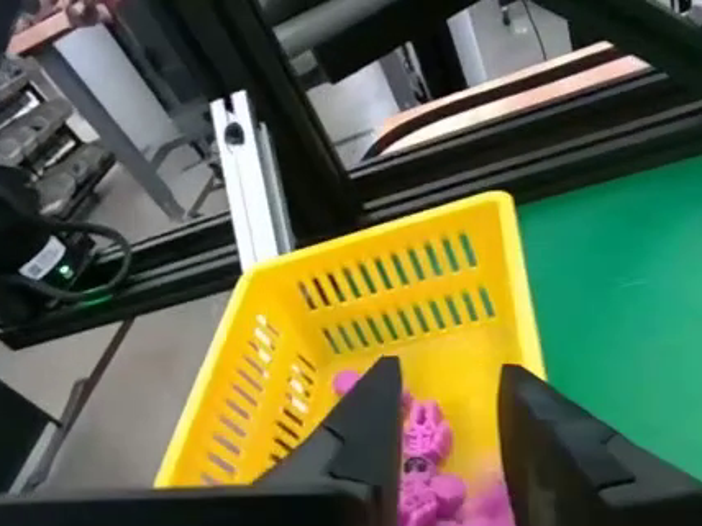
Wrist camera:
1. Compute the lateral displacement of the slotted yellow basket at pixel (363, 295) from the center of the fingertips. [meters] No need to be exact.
Left 0.03 meters
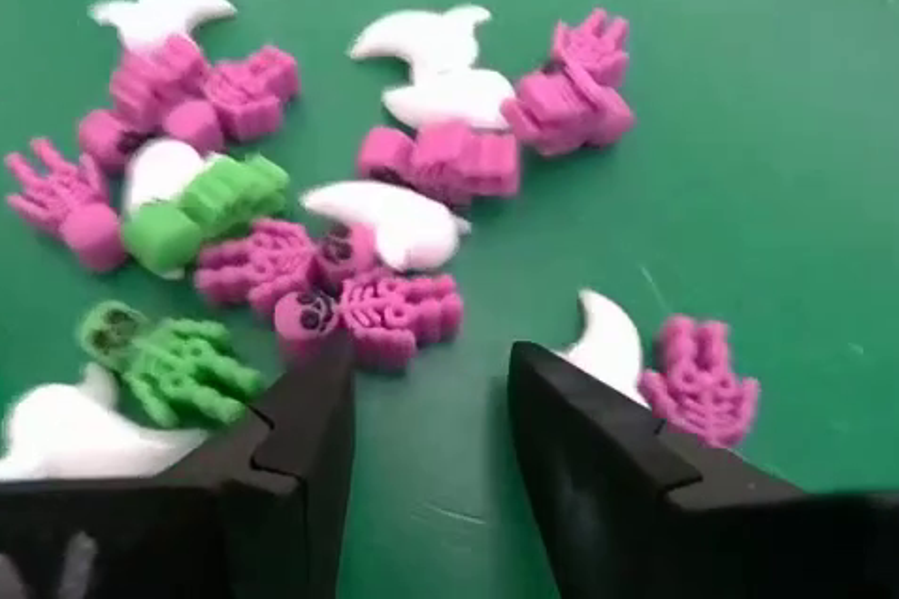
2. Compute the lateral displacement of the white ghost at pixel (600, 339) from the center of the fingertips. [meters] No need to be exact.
Right 0.03 meters
